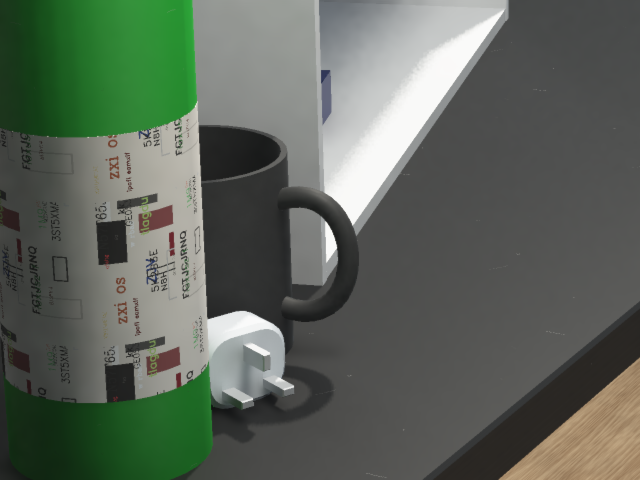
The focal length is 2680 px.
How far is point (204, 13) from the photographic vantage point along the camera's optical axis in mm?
1302

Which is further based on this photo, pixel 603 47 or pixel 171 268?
pixel 603 47

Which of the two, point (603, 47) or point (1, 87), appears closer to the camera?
point (1, 87)

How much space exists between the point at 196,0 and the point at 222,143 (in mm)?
76

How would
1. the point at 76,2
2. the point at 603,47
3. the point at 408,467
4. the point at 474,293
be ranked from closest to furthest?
the point at 76,2, the point at 408,467, the point at 474,293, the point at 603,47

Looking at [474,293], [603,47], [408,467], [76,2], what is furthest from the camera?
[603,47]

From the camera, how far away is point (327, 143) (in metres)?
1.524

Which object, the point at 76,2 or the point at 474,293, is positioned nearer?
the point at 76,2

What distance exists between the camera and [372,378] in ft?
4.012

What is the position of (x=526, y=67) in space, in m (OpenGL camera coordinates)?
(0.130, 0.109, -1.686)

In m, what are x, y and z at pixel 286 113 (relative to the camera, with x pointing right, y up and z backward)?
(-0.016, 0.062, -1.309)

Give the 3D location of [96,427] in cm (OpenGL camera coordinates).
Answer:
(-9.3, -7.8, -110.8)

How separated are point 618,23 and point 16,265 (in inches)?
30.18

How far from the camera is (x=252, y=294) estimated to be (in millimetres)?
1223

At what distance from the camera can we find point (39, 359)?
1.105 meters

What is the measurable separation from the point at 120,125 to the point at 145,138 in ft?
0.042

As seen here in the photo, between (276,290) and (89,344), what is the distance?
0.159 meters

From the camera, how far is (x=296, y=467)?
1.135 m

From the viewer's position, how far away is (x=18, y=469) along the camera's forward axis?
1.138m

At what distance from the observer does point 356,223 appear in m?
1.401

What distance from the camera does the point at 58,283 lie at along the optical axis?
1089mm

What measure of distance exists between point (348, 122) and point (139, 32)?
51.0cm

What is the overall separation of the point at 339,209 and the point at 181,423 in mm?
147
